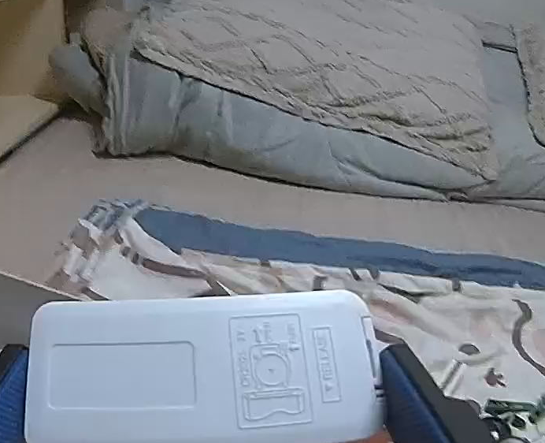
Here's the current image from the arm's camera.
Camera-to-spot at 327,39 range? I need it in inches. A rough figure will do. Tell me briefly.
Estimated at 34 in.

Find the distance between the spot at 430,206 and the camera. I need it in inches. A rough figure will do. Tell me briefly.
Approximately 32 in.

The spot at 399,4 or the spot at 428,345, farther from camera? Answer in a sentence.
That would be the spot at 399,4.

